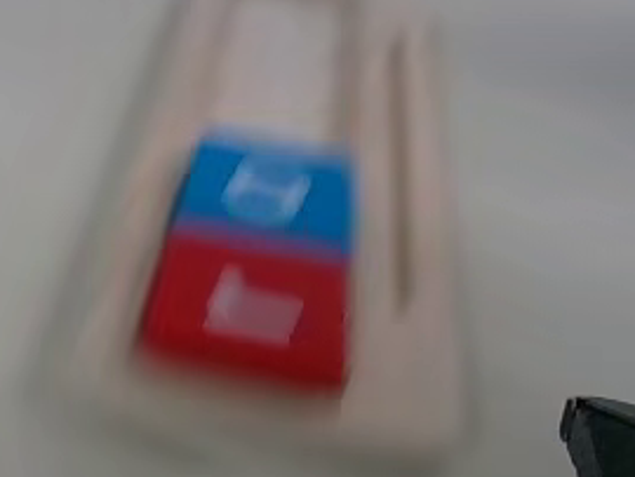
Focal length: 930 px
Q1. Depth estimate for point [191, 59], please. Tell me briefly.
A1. 23.8 cm, roughly.

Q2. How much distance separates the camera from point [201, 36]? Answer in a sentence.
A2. I'd say 24.9 cm.

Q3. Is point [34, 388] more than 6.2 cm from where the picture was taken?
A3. yes

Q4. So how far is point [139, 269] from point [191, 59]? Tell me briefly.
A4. About 8.2 cm apart.

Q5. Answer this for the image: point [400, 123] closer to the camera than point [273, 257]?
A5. no

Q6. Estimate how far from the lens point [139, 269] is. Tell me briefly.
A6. Looks like 17.3 cm.

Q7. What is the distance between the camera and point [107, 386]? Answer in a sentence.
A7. It's 14.9 cm away.

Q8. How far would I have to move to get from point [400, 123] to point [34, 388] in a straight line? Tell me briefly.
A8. Somewhere around 12.2 cm.

